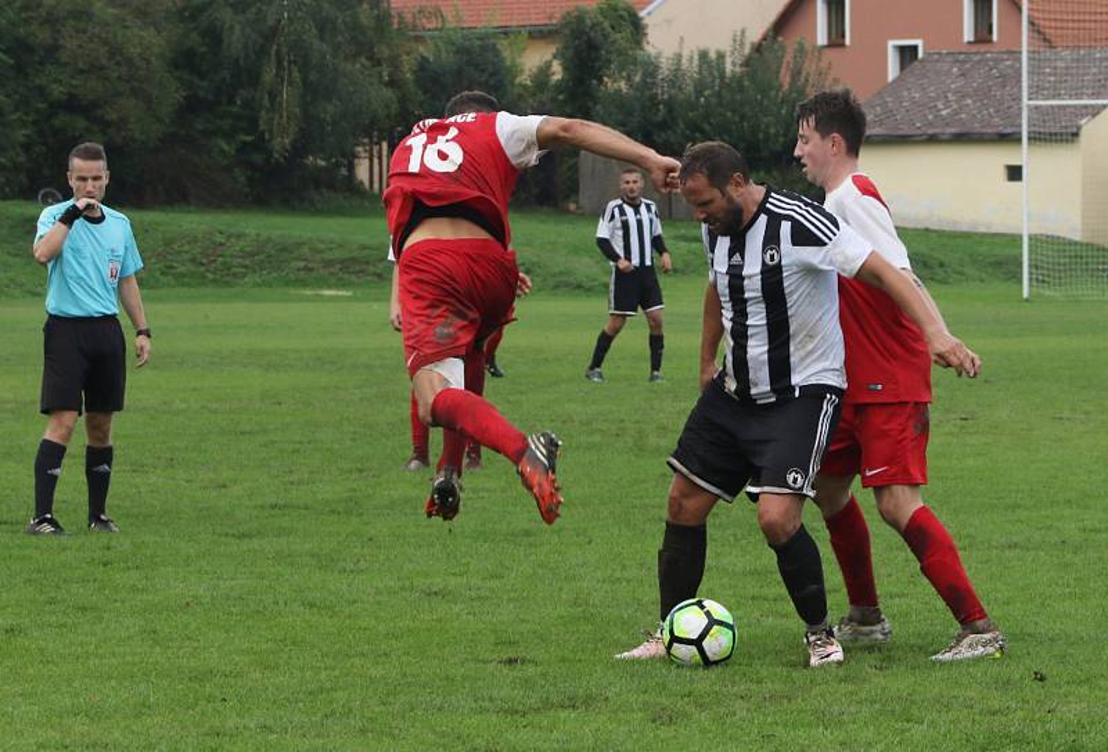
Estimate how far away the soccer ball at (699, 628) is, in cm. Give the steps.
Edges: (661, 632), (737, 632)
Physical size: about 27.6 cm
Apparent size = 737 - 661 = 76 px
Focal length: about 3180 px
Distance from the camera = focal length * physical size / apparent size = 3180 * 27.6 / 76 = 1154.8 cm
